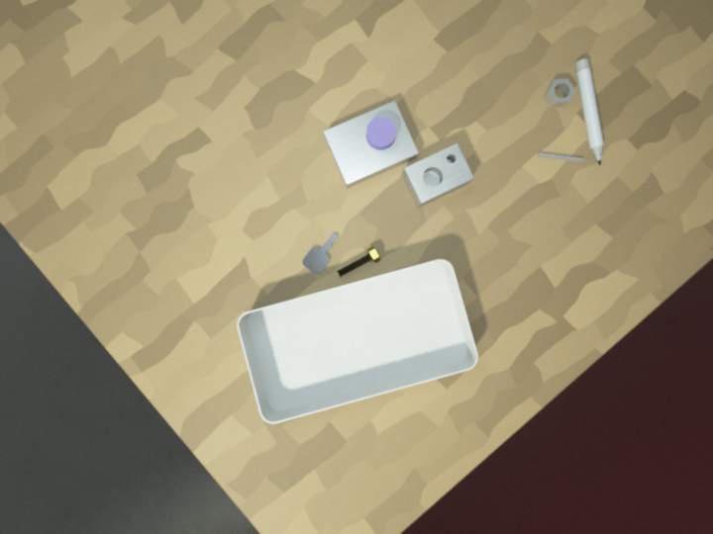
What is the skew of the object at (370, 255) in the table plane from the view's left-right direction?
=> ~29 degrees.
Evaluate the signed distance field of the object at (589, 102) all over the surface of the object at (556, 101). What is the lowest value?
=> ~0.9 centimetres.
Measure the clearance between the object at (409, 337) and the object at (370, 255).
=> ~0.9 centimetres.
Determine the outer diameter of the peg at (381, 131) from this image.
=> ~3.2 centimetres.
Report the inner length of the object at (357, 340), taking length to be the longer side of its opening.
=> ~22.6 centimetres.
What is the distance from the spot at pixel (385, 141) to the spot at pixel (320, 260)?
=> ~14.5 centimetres.
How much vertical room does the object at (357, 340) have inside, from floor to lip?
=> ~3.5 centimetres.
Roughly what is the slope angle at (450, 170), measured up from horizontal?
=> ~0 degrees.
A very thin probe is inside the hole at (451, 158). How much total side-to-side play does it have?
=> ~1.0 centimetres.
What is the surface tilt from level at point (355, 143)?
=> ~0 degrees.
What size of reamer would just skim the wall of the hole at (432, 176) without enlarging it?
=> ~2.1 centimetres.
